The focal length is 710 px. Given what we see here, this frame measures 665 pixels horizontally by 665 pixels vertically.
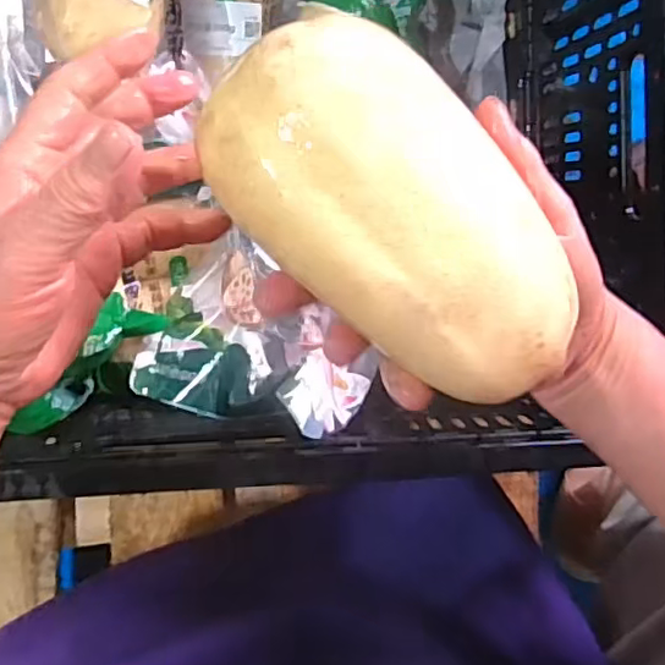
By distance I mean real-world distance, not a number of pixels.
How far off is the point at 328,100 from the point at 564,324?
4.68 inches

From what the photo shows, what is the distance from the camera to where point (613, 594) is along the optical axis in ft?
1.63

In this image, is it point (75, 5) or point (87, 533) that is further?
point (87, 533)

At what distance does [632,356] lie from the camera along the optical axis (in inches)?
12.67

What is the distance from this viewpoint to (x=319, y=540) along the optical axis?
0.54 metres

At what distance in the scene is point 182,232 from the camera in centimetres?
32.8

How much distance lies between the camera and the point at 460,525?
533 mm

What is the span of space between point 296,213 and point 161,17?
30.4 centimetres

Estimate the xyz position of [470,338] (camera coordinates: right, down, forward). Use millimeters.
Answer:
(48, -1, 245)

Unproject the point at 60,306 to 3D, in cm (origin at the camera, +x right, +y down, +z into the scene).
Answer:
(-9.7, -1.2, 25.8)

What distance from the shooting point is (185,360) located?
1.666 feet

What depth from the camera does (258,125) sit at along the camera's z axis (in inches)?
9.18

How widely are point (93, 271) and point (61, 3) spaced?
0.748 ft

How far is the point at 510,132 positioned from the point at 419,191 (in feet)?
0.20

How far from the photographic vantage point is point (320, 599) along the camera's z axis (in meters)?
0.52

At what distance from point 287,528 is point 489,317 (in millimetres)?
337

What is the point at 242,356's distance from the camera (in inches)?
19.61

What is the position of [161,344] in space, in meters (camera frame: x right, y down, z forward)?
(-0.119, 0.002, 0.510)

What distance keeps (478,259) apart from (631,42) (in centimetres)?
28.7
